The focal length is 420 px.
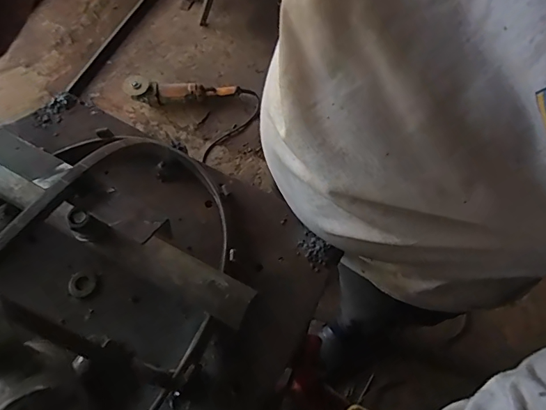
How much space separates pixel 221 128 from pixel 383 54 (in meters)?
1.219

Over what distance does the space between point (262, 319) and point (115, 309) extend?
0.411 feet

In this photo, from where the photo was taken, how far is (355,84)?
23.0 centimetres

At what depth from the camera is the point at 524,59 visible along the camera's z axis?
0.543 feet

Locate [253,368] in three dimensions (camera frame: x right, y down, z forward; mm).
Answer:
(-15, 129, 330)

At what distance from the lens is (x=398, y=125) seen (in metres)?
0.222

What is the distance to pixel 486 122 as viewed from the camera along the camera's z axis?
20.1cm

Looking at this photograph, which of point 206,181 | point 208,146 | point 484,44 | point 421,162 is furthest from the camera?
point 208,146

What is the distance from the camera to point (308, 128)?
0.254 meters

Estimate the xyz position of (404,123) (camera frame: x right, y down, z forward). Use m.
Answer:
(0.070, -0.043, 0.219)

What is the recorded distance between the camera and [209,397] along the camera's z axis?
0.325m

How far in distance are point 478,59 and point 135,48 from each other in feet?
4.929

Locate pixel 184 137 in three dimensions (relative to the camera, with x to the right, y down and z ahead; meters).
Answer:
(-0.287, -0.220, 1.379)

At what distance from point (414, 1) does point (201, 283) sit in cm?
23.1

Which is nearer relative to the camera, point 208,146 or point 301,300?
point 301,300

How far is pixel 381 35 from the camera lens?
0.675 ft

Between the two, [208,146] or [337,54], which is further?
[208,146]

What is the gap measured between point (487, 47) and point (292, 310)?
243 mm

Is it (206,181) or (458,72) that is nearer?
(458,72)

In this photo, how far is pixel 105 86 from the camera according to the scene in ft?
4.892

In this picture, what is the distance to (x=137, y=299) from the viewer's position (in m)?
0.362

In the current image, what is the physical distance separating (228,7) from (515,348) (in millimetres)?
1476

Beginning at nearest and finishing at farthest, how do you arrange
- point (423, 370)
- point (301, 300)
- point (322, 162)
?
point (322, 162), point (301, 300), point (423, 370)
